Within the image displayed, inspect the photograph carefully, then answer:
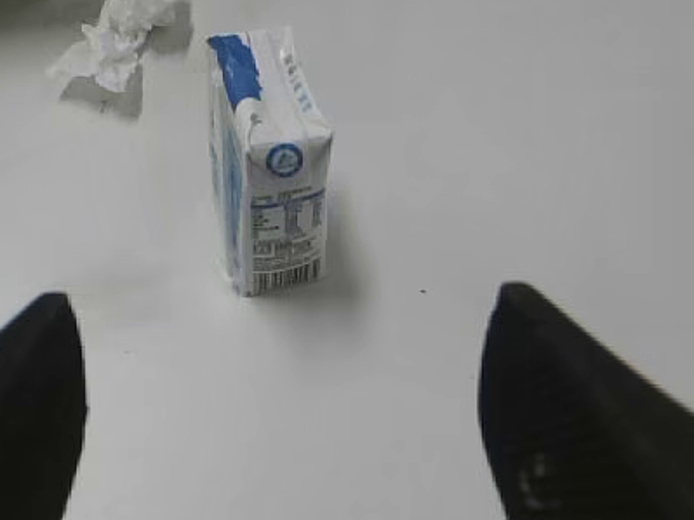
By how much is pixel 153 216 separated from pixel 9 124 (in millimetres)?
98

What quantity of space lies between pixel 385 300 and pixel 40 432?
0.296 metres

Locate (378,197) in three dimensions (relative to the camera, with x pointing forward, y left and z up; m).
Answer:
(0.424, -0.016, 0.031)

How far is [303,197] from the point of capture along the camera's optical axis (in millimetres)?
332

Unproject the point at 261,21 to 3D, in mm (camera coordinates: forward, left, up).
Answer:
(485, 49, 139)

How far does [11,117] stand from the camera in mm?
432

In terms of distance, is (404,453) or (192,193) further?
(192,193)

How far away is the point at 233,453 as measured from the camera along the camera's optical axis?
350 millimetres

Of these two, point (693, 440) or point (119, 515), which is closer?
point (693, 440)

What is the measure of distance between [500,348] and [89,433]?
0.891ft

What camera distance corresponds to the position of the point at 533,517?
0.108 meters

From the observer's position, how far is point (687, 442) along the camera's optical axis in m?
0.084

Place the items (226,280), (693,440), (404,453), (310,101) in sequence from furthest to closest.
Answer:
(226,280) > (404,453) > (310,101) > (693,440)

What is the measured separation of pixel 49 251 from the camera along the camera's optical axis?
0.392 meters

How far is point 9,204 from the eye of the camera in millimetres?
404

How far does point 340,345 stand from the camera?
37.9cm

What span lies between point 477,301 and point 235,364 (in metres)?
0.113

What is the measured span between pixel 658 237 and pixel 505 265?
0.078 metres

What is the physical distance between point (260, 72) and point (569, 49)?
235 millimetres

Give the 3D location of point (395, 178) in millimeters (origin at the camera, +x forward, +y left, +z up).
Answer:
(431, -25, 41)

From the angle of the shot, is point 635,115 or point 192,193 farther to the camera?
point 635,115

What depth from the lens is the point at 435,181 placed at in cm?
43.2

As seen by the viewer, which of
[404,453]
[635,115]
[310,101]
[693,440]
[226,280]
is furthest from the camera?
[635,115]
